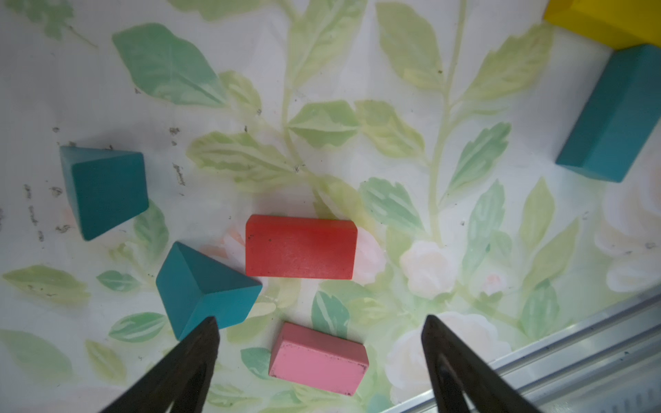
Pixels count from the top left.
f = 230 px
Question: For this image, determine the depth of the red brick seen at (300, 246). Spell it out.
Answer: Thirteen centimetres.

Question: Please tell me the depth of the teal triangle as seen from the camera. Spell it out.
Answer: Twelve centimetres.

Question: sideways and vertical correction to aim the gripper at the pink brick seen at (318, 359)? Spell it out.
Answer: Zero centimetres to the left, then six centimetres down.

Question: In the photo, does the red brick seen at (300, 246) appear to the left of the hand?
Answer: Yes.

Question: How far left/right must the TCP travel to sit in line with the teal triangle? Spell it out.
Answer: Six centimetres to the left.

Question: Would moving the gripper 5 centimetres in its pointing direction leave it still before the pink brick seen at (318, 359)?
Answer: No.

Question: Looking through the gripper camera, what's the vertical distance between the gripper's aim line and the red brick seen at (300, 246)? Spell it out.
Answer: One centimetre up.

